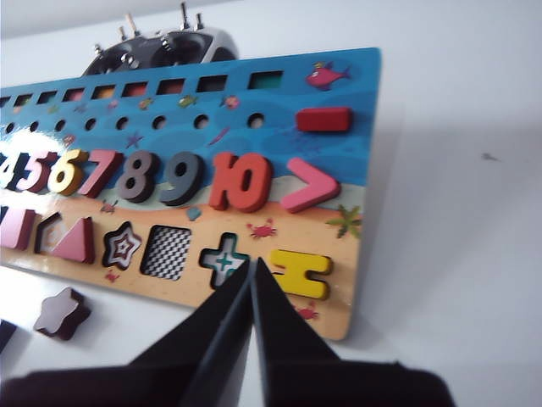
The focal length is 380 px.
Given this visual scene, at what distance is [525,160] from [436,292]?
0.108 meters

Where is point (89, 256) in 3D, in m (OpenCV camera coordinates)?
(-0.129, 0.038, 0.268)

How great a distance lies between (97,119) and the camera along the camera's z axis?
13.02 inches

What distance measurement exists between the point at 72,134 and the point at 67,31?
20.34 inches

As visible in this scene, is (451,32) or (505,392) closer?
(505,392)

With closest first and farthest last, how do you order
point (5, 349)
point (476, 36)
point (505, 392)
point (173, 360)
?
point (173, 360) → point (505, 392) → point (5, 349) → point (476, 36)

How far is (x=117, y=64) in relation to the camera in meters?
0.394

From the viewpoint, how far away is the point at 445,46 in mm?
339

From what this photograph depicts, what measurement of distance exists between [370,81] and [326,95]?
2.8 cm

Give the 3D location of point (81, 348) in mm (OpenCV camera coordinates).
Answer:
(-120, 90, 239)

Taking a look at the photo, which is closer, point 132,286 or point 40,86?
point 132,286

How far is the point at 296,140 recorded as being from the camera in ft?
0.805

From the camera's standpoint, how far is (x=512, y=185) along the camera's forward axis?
231mm

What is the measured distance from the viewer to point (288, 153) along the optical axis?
0.244 metres

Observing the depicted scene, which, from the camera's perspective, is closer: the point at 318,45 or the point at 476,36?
the point at 476,36

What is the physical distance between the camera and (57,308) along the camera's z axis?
257 mm

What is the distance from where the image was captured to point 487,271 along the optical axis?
202 mm

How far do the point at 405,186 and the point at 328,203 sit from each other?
0.208 ft

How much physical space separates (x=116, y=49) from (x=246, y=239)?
0.965ft

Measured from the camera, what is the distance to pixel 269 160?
0.809 ft

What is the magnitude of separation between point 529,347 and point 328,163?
13.5 cm

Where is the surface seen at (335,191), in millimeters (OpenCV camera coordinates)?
(34, -6, 217)

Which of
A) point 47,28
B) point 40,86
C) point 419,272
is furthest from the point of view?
point 47,28
